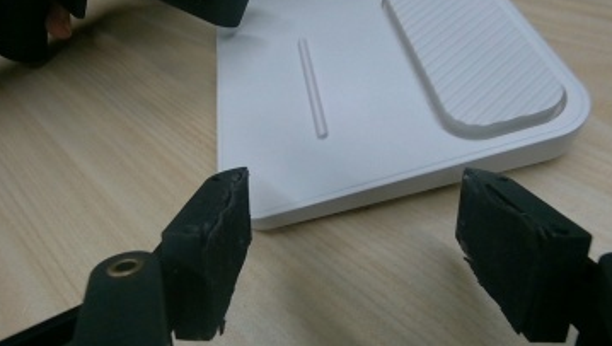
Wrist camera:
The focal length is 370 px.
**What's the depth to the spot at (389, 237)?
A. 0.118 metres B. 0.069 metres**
A. 0.118 metres

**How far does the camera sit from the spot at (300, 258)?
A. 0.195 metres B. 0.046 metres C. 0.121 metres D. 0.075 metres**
C. 0.121 metres

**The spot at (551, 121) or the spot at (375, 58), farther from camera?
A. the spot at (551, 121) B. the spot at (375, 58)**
B. the spot at (375, 58)

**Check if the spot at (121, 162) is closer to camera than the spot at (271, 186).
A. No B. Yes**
A. No

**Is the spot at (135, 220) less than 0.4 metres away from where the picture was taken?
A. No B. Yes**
B. Yes

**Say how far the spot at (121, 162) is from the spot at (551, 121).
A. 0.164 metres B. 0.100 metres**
A. 0.164 metres

